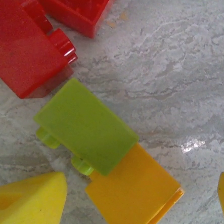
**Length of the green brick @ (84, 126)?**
~3.1 cm.

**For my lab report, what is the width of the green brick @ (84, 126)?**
~1.9 cm.

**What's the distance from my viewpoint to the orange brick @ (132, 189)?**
~8.0 cm.

